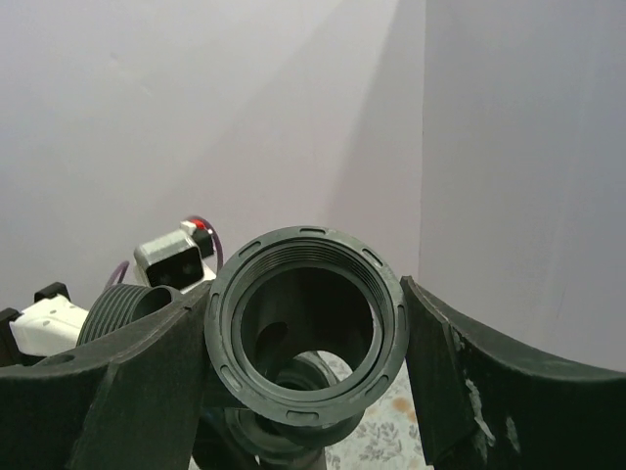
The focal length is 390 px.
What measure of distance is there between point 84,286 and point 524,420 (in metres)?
0.896

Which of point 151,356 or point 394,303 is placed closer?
point 151,356

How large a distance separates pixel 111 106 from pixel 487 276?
0.861 metres

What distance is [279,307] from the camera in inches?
6.58

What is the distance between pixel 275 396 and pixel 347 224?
0.872 meters

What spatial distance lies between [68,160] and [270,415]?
76.2cm

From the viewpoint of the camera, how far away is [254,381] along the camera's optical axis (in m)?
0.122

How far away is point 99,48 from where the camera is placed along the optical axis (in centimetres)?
66.5

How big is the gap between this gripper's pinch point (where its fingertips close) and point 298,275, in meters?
0.010

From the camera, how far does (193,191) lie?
0.808 m

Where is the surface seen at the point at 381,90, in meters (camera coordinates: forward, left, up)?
(0.887, -0.159, 0.344)

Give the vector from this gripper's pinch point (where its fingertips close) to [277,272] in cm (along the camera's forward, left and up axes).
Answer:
(0.2, 1.3, 0.6)

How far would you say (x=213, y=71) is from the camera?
0.745 m

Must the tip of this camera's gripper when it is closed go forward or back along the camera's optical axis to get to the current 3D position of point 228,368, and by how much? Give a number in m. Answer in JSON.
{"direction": "back", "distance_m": 0.027}

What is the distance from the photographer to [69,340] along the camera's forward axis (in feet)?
1.437

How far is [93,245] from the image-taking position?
0.772 metres

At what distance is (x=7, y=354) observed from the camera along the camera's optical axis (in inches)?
18.15

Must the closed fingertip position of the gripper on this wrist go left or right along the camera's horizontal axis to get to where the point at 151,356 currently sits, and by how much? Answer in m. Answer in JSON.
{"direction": "left", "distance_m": 0.035}

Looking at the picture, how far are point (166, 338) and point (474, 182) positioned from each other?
0.870m

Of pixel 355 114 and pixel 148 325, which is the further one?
pixel 355 114

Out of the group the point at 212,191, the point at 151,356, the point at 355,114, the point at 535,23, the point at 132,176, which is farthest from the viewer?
the point at 355,114

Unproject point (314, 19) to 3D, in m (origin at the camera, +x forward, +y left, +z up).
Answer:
(0.779, -0.002, 0.449)

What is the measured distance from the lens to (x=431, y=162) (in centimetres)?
97.1

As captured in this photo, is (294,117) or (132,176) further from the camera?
(294,117)

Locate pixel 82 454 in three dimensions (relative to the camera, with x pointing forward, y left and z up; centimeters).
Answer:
(6.5, 3.9, -3.7)

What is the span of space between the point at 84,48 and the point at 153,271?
0.594 meters

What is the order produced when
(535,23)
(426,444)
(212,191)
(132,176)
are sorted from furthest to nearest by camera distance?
1. (212,191)
2. (132,176)
3. (535,23)
4. (426,444)
